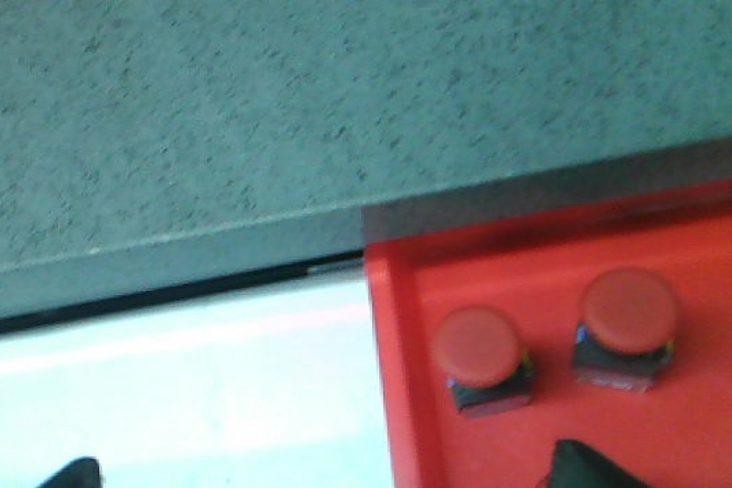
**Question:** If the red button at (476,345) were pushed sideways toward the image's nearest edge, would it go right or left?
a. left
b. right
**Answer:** b

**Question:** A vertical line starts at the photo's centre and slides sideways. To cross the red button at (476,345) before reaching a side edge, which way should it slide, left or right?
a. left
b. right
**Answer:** b

